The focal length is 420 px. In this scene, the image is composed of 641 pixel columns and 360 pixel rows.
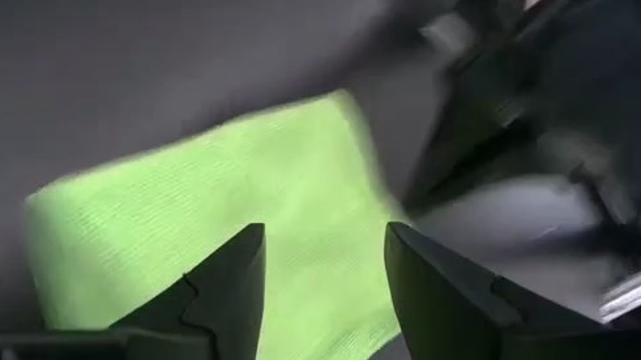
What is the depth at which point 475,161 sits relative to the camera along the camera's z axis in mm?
218

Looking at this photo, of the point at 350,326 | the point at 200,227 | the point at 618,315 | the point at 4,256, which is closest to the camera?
the point at 4,256

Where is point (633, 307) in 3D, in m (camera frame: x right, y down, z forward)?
(0.325, 0.132, 0.465)

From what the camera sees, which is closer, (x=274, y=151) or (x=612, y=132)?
(x=612, y=132)

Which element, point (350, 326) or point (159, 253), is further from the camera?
point (350, 326)

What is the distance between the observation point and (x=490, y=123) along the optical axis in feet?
0.675

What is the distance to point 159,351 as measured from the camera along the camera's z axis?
39 mm

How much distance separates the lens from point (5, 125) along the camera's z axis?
17.0 cm

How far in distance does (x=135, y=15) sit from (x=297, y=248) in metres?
0.153

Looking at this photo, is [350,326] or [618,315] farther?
[618,315]

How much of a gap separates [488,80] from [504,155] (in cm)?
3.9

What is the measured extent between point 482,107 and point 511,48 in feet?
0.099

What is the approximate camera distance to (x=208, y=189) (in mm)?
209

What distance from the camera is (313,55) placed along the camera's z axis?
0.283 metres

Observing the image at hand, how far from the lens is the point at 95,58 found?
0.197 metres

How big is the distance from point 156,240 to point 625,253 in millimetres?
528

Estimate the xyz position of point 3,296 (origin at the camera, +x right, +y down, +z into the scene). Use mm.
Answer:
(-126, 47, 158)

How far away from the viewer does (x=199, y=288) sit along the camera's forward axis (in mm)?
68

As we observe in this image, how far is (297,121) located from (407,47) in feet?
0.472

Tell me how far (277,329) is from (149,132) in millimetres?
121

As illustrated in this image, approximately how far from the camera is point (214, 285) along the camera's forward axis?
0.070 metres

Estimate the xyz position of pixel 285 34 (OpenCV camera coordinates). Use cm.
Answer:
(-2.3, -9.5, 27.2)

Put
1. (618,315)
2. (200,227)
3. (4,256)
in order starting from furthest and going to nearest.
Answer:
1. (618,315)
2. (200,227)
3. (4,256)
